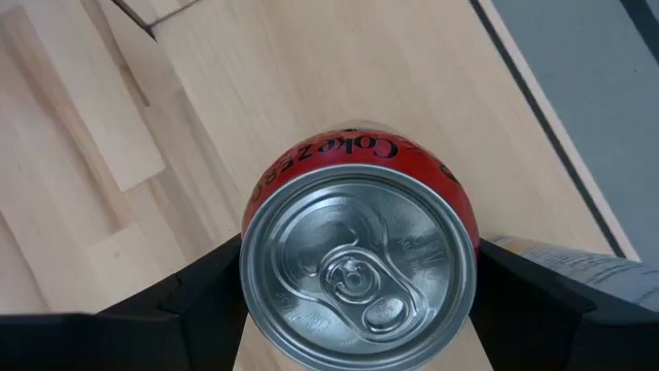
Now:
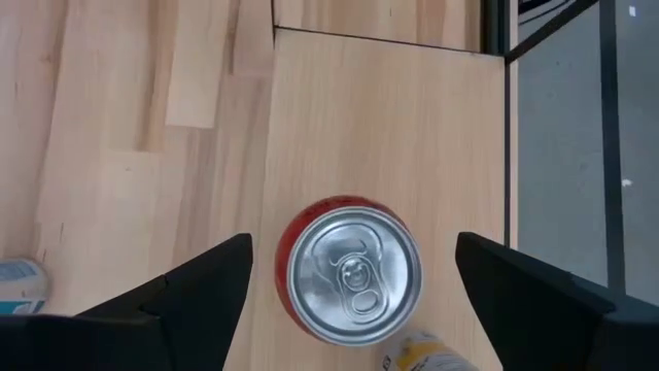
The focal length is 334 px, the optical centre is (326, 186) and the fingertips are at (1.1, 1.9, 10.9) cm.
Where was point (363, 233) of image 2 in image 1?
[345, 209]
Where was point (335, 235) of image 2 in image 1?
[301, 225]
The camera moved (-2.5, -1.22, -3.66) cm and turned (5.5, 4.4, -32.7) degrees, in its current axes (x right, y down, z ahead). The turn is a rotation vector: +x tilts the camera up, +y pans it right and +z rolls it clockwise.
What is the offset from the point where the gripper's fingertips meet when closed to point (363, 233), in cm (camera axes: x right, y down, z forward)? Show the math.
Same point in image 1: (345, 209)
Lens distortion: small
Corrected for the turn = (345, 209) rotated by (-5.5, -4.4, 32.7) degrees = (296, 239)
Shift in x = 296 - 363 = -67 px
Pixels from centre = 296 - 326 = -30 px
Depth = (focal length * move right - pixels from centre * move ahead) / shift = (334 * (-2.5) - (-30) * (-3.66)) / (-67) = (-835 - 109.8) / (-67) = -944.8 / (-67) = 14.1 cm
Right of the camera = (x - centre x) * depth / focal length = (363 - 326) * 14.1 / 334 = 1.6 cm
Down from the camera = (y - centre y) * depth / focal length = (233 - 186) * 14.1 / 334 = 2.0 cm
From the fingertips = (right, down, depth) - fingertips = (1.6, 2.0, 14.1) - (1.1, 1.9, 10.9) = (0.5, 0.1, 3.2) cm
Is that point where the fingertips would close? no
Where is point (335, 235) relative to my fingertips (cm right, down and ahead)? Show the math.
Same point in image 1: (301, 225)
Lens distortion: small
Corrected for the turn = (301, 225) rotated by (-5.5, -4.4, 32.7) degrees = (249, 229)
Shift in x = 249 - 335 = -86 px
Pixels from centre = 249 - 326 = -77 px
Depth = (focal length * move right - pixels from centre * move ahead) / shift = (334 * (-2.5) - (-77) * (-3.66)) / (-86) = (-835 - 281.82) / (-86) = -1116.82 / (-86) = 13.0 cm
Right of the camera = (x - centre x) * depth / focal length = (335 - 326) * 13.0 / 334 = 0.4 cm
Down from the camera = (y - centre y) * depth / focal length = (235 - 186) * 13.0 / 334 = 1.9 cm
From the fingertips = (right, down, depth) - fingertips = (0.4, 1.9, 13.0) - (1.1, 1.9, 10.9) = (-0.7, 0.0, 2.1) cm
Is that point where the fingertips would close? no
